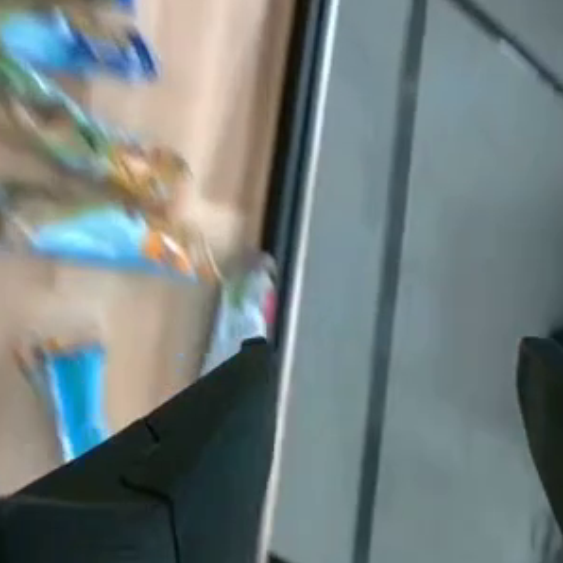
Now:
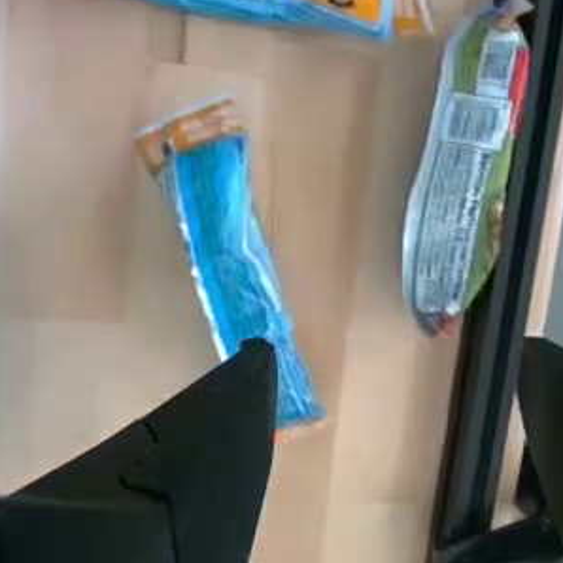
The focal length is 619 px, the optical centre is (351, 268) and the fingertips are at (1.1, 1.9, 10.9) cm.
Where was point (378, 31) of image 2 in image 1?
[188, 278]
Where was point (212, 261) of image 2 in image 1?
[78, 428]
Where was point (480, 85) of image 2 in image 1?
[246, 308]
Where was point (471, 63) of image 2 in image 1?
[239, 294]
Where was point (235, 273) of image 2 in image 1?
[92, 437]
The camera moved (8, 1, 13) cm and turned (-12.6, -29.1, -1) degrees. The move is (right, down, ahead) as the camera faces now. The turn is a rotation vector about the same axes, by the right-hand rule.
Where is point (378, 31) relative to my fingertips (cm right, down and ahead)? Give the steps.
In image 1: (188, 278)
Lens distortion: small
With the camera's turn undone = (188, 278) rotated by (12.6, 29.1, 1) degrees = (512, 137)
Parallax in x = 512 - 378 = 134 px
Pixels from centre = 512 - 351 = 161 px
Depth = (focal length × move right - pixels from centre × move ahead) / parallax = (619 × 8 - 161 × 13) / 134 = (4952 - 2093) / 134 = 2859 / 134 = 21.3 cm
Right of the camera = (x - centre x) × depth / focal length = (378 - 351) × 21.3 / 619 = 0.9 cm
Down from the camera = (y - centre y) × depth / focal length = (31 - 268) × 21.3 / 619 = -8.2 cm
Offset = (right, down, depth) - fingertips = (0.9, -8.2, 21.3) - (1.1, 1.9, 10.9) = (-0.2, -10.1, 10.4) cm
Is that point where the fingertips would close? no
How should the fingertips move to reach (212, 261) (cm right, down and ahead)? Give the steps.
In image 1: (78, 428)
Lens distortion: small
With the camera's turn undone = (78, 428) rotated by (12.6, 29.1, 1) degrees = (411, 277)
Parallax in x = 411 - 212 = 199 px
Pixels from centre = 411 - 351 = 60 px
Depth = (focal length × move right - pixels from centre × move ahead) / parallax = (619 × 8 - 60 × 13) / 199 = (4952 - 780) / 199 = 4172 / 199 = 21.0 cm
Right of the camera = (x - centre x) × depth / focal length = (212 - 351) × 21.0 / 619 = -4.7 cm
Down from the camera = (y - centre y) × depth / focal length = (261 - 268) × 21.0 / 619 = -0.2 cm
Offset = (right, down, depth) - fingertips = (-4.7, -0.2, 21.0) - (1.1, 1.9, 10.9) = (-5.8, -2.1, 10.1) cm
Is that point where the fingertips would close? no
